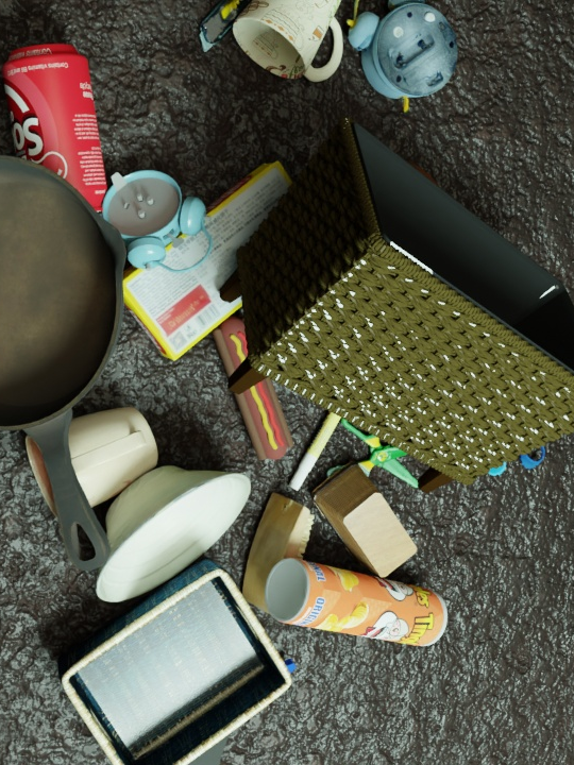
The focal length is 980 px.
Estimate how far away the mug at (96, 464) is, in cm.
89.6
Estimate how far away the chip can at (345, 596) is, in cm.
100.5
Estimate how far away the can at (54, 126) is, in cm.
86.1
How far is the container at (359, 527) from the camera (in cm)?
102.1
